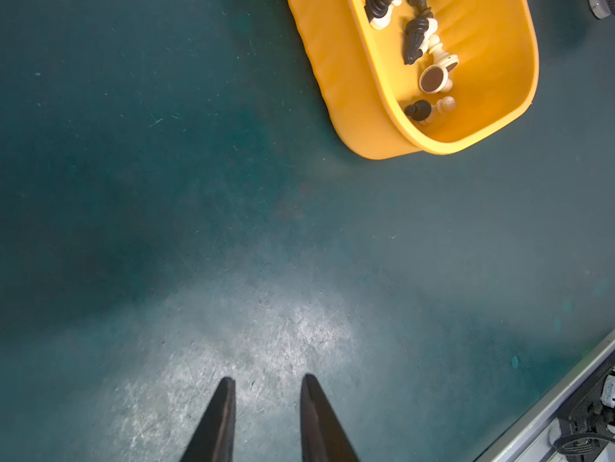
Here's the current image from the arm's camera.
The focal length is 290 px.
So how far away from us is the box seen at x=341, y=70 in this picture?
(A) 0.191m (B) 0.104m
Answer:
A
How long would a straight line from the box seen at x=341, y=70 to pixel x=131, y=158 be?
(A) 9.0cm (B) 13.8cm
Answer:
B
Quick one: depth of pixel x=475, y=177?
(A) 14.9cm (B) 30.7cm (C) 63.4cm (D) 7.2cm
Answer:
B
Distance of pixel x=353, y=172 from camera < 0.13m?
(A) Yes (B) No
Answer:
B
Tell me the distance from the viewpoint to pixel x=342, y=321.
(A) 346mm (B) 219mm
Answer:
B
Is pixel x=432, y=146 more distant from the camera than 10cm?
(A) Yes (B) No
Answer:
A
